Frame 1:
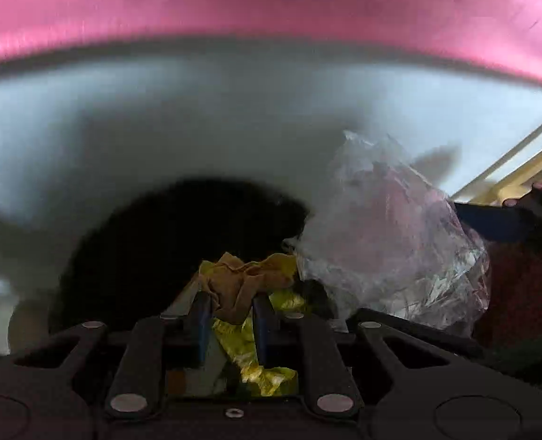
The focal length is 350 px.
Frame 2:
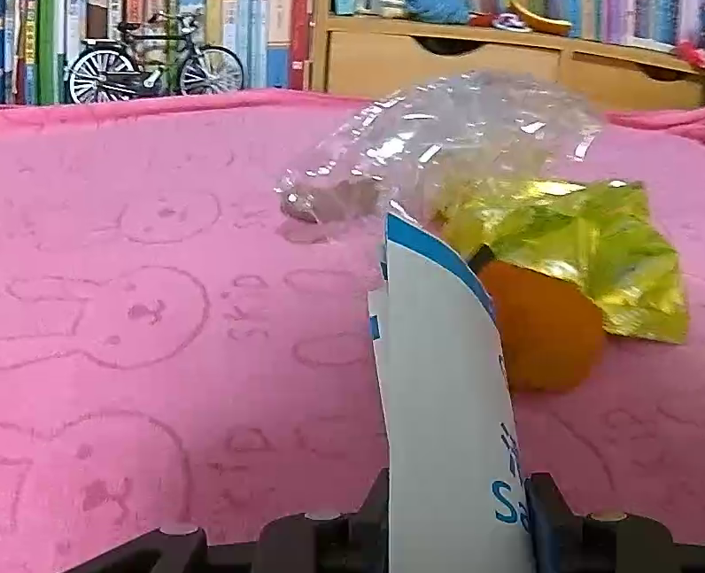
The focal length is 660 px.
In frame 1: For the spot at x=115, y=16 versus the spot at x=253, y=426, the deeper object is the spot at x=115, y=16.
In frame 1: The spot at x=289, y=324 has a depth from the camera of 4.2in.
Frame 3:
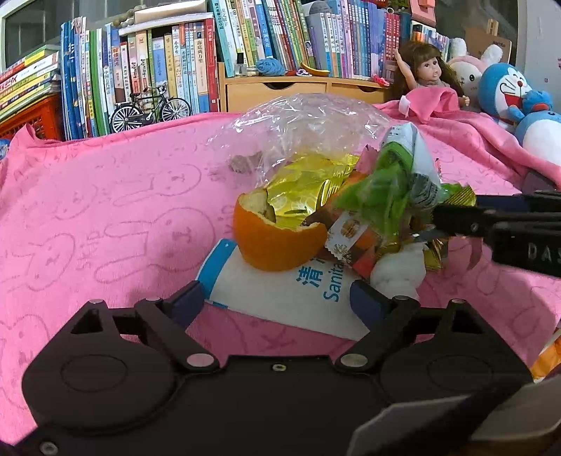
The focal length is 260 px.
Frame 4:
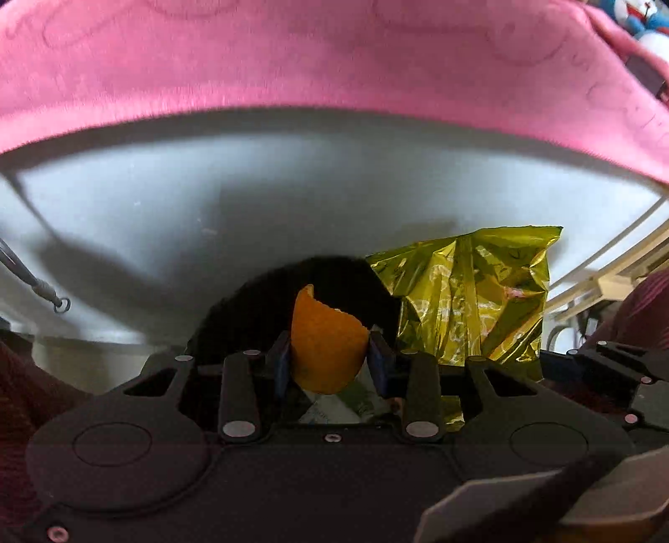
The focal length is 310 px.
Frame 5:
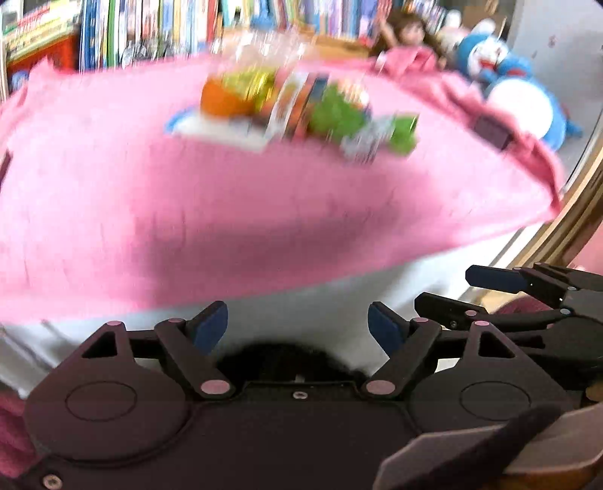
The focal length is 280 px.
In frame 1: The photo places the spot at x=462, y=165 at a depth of 20.0in.
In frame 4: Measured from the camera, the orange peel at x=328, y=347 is 4.9in away.
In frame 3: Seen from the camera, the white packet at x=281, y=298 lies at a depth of 6.1in.
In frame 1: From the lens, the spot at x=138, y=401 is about 2.3in away.
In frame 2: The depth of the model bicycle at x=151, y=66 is 23.5in.
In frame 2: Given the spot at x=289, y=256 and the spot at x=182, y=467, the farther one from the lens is the spot at x=289, y=256.
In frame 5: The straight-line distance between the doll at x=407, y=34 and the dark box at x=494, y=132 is 15.1in.
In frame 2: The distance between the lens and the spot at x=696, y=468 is 7.9in.
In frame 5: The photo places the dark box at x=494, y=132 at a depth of 14.8in.
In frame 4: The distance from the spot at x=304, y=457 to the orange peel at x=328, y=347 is 2.8in.
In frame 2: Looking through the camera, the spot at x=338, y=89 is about 24.2in away.
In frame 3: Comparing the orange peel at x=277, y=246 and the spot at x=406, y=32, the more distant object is the spot at x=406, y=32.
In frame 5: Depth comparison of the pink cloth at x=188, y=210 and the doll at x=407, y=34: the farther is the doll.
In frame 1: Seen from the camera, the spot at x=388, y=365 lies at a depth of 3.0in.
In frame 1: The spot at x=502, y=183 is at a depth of 22.9in.
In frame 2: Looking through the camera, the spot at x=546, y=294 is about 9.0in away.
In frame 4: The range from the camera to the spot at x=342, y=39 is 4.2in.
